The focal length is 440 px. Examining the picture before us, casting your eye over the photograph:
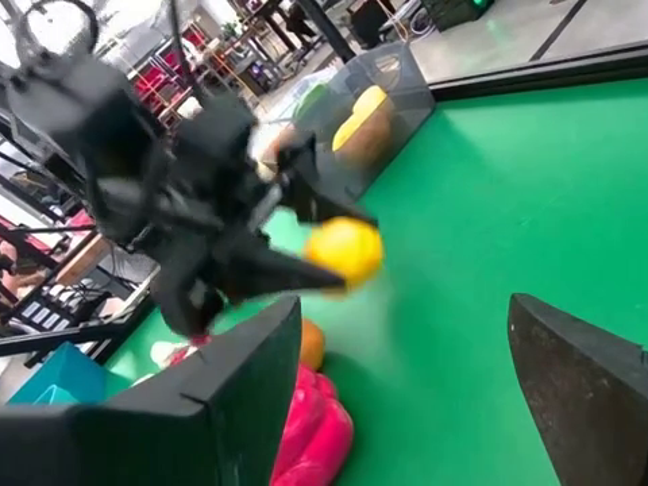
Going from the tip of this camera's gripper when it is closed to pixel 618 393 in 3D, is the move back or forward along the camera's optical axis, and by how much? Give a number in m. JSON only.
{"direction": "back", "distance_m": 0.045}

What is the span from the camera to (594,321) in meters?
0.216

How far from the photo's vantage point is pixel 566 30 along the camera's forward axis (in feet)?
6.817

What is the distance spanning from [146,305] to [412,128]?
520 millimetres

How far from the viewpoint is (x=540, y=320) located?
0.085 metres

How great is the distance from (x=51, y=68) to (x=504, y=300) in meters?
0.320

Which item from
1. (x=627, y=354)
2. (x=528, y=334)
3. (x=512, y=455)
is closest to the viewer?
(x=627, y=354)

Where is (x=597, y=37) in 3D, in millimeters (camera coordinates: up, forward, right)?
(918, 1840, 1216)

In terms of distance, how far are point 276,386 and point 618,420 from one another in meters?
0.059

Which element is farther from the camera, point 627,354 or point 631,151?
point 631,151

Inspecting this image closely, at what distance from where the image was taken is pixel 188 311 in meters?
0.287

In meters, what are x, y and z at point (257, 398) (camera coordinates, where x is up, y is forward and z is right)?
(-0.027, 0.077, -0.011)

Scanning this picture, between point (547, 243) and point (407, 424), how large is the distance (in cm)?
14.4

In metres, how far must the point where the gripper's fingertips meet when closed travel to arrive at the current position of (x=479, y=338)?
0.173

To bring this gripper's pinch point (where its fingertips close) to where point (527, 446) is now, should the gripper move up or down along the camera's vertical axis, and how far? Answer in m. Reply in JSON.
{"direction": "down", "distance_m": 0.078}

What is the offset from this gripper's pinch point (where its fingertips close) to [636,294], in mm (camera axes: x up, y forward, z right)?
(-8, 102, 139)

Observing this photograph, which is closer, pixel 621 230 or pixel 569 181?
pixel 621 230

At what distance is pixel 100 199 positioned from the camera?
312 millimetres

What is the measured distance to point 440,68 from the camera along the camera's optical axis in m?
2.861

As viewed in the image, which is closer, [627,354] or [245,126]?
[627,354]

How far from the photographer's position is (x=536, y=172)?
32.6 centimetres

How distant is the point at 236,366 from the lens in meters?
0.072

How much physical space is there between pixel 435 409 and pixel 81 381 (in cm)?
54.8

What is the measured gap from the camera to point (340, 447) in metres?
0.248

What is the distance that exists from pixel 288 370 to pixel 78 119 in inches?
9.80

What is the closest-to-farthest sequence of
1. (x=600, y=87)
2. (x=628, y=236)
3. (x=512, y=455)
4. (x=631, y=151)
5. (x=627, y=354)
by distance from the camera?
(x=627, y=354)
(x=512, y=455)
(x=628, y=236)
(x=631, y=151)
(x=600, y=87)

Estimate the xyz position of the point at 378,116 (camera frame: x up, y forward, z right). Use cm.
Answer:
(14.2, 49.1, 6.2)
